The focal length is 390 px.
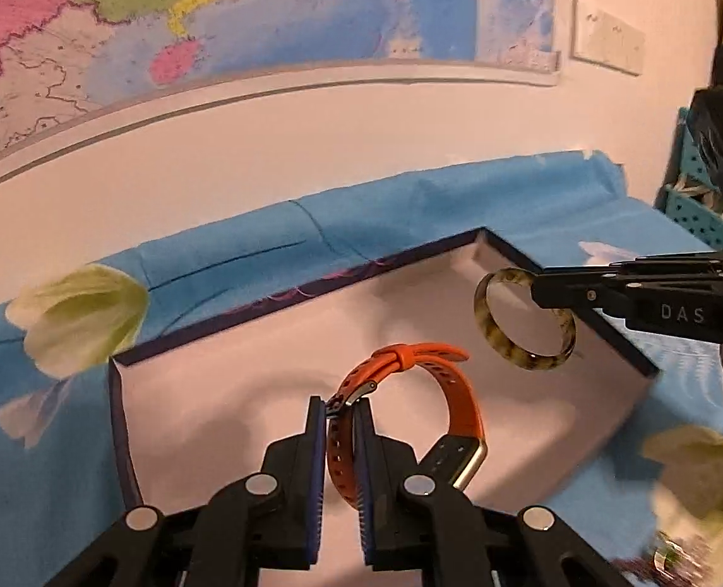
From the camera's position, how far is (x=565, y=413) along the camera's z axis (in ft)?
0.687

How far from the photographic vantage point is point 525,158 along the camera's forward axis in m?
0.427

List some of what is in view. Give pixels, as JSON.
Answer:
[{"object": "orange watch band", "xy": [450, 391]}]

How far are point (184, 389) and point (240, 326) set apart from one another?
54 mm

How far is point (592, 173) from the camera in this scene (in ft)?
1.621

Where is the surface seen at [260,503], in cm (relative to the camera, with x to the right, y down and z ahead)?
(-1.9, 4.0, 6.4)

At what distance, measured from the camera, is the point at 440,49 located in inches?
11.86

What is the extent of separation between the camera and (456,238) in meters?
0.304

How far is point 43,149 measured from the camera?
0.186m

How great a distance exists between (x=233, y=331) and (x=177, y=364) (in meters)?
0.043

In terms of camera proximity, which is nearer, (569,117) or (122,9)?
(122,9)

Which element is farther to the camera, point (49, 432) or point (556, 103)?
point (556, 103)

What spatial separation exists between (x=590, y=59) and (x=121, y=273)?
60.4 cm

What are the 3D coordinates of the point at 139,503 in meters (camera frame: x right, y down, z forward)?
(-0.102, 0.097, 0.139)

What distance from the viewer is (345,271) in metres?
0.263

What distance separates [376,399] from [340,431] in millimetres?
96

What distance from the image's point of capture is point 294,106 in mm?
274

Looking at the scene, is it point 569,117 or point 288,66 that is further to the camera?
point 569,117
